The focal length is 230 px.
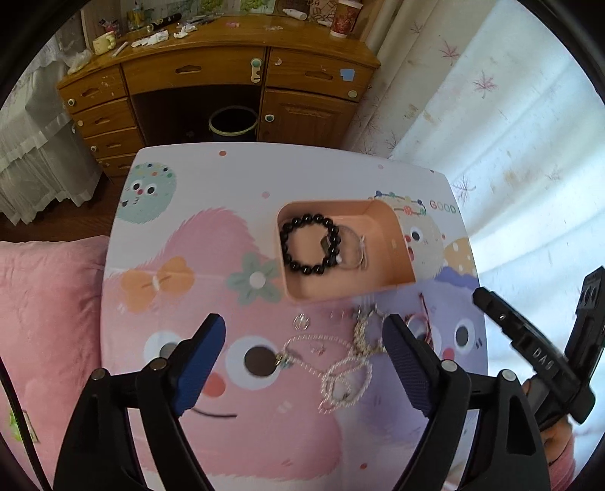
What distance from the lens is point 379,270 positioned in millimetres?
333

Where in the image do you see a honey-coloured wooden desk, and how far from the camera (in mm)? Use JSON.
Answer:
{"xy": [227, 71], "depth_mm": 523}

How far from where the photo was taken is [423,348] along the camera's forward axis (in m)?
0.079

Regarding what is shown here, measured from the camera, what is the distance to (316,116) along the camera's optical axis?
28.82 inches

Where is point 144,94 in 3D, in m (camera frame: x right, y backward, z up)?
(-0.593, -0.566, 0.609)

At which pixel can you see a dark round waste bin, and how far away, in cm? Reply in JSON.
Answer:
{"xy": [232, 122], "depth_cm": 96.3}

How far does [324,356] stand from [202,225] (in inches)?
9.53

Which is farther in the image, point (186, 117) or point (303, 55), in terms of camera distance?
point (186, 117)

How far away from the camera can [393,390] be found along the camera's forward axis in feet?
0.914

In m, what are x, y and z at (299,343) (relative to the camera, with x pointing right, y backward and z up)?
(-0.003, -0.280, -0.109)

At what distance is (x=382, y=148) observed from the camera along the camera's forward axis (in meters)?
0.593

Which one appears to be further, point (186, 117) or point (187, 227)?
point (186, 117)

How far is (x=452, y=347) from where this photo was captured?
31.9cm

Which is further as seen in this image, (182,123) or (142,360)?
(182,123)

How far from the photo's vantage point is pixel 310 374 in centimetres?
26.8

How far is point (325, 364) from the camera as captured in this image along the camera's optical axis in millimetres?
276

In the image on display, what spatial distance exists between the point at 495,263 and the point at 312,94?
2.352 ft

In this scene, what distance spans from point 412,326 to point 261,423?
25.6 cm

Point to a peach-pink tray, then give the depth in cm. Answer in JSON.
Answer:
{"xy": [397, 234], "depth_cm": 31.8}

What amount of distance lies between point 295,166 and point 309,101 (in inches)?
19.07

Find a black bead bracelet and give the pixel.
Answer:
(310,243)
